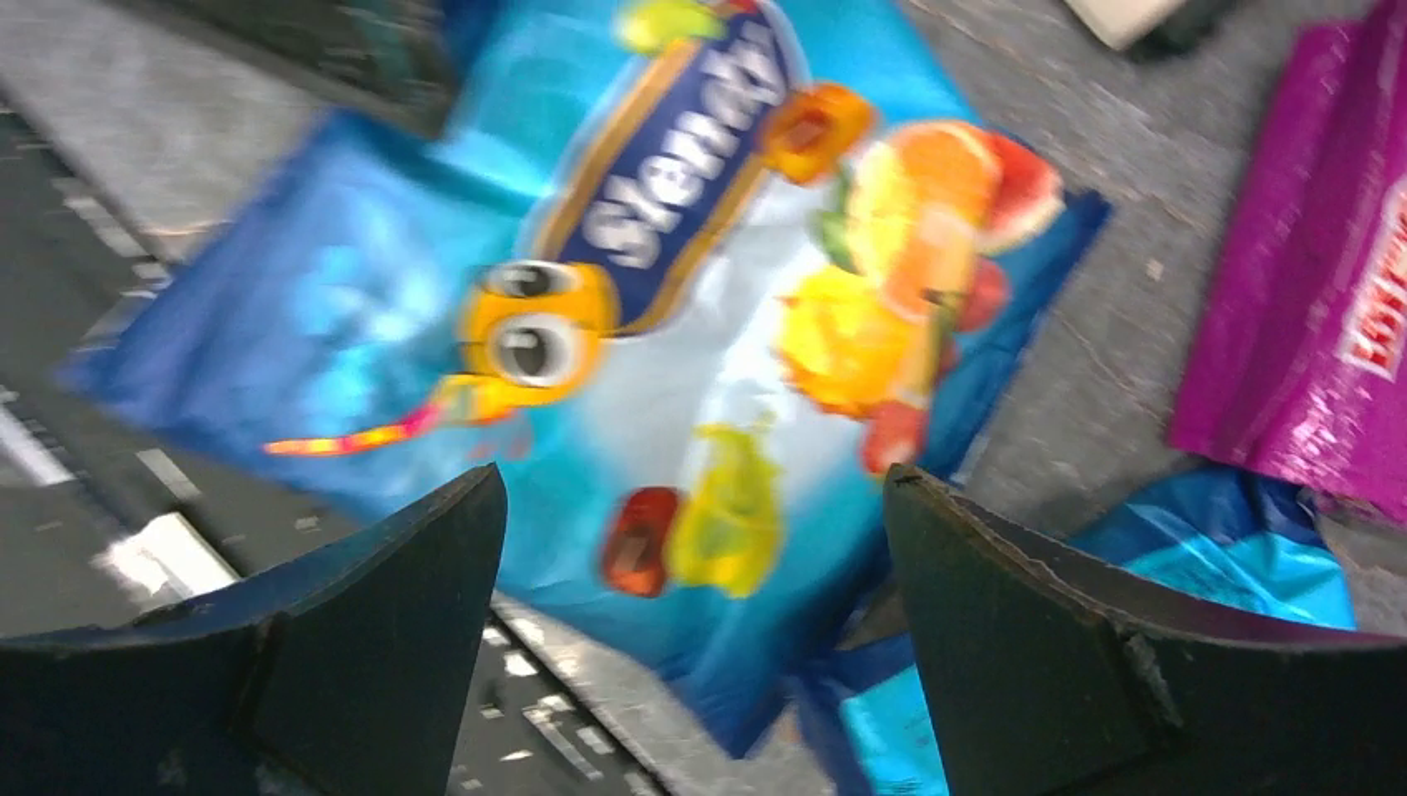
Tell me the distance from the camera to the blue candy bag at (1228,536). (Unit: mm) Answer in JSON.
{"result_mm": 205}
